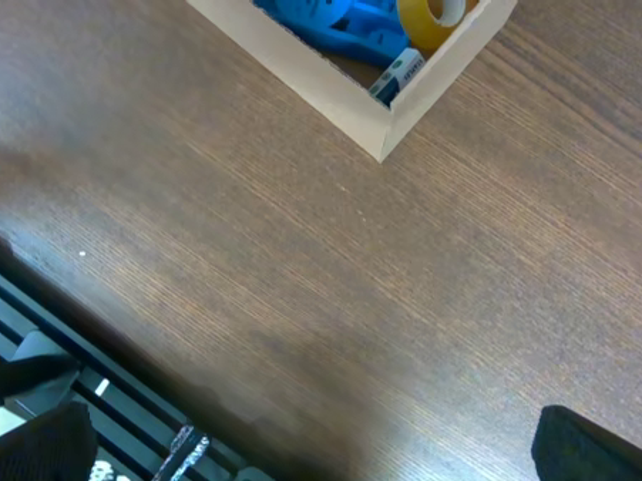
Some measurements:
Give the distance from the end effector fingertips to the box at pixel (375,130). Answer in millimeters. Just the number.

212

